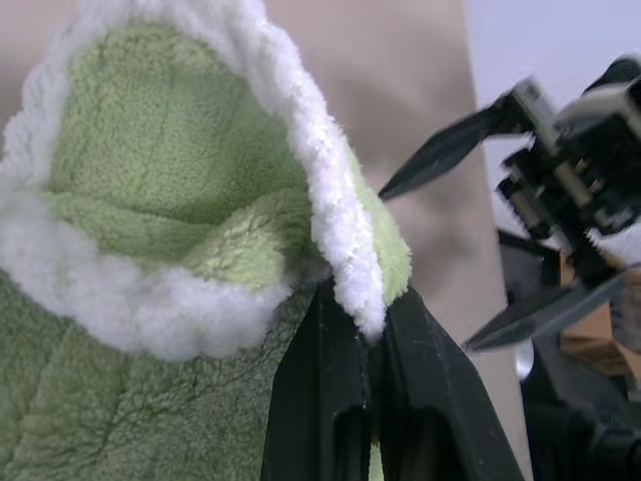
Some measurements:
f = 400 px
Question: How far is point (386,96) from me, looking through this camera? No need to be exact. Answer in a sentence.
Answer: The distance from the camera to point (386,96) is 249 mm.

Question: Which is at less depth: point (591,198) or point (117,389)? Answer in a sentence.
Answer: Between point (117,389) and point (591,198), the nearer to the camera turns out to be point (117,389).

Question: Would point (56,440) be more than 50 mm from the camera in this shot?
Answer: yes

